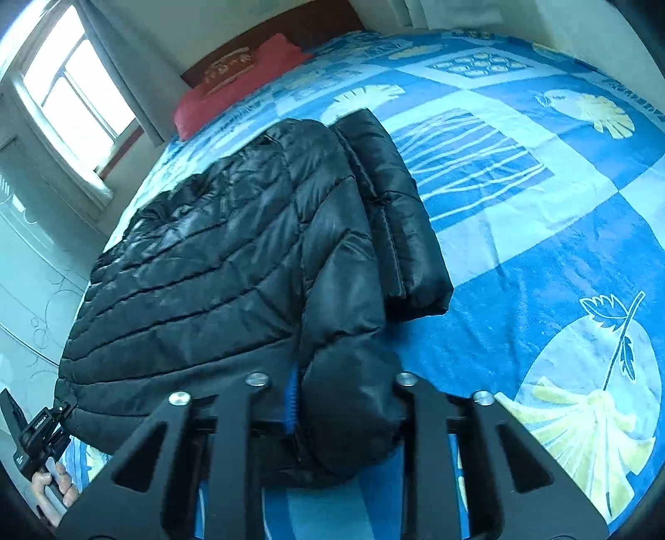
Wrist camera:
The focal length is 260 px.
Q: Pick the farther one: the surface at (361, 382) or the surface at (438, 258).
A: The surface at (438, 258)
Q: Estimate the distance from the camera to the surface at (288, 249).
A: 15.0 cm
Q: How far do you reckon the surface at (501, 381) is from the surface at (288, 249)?
A: 13.6 cm
Q: What is the true 3D distance from the surface at (438, 258) to the surface at (331, 55)?
A: 116.1 cm
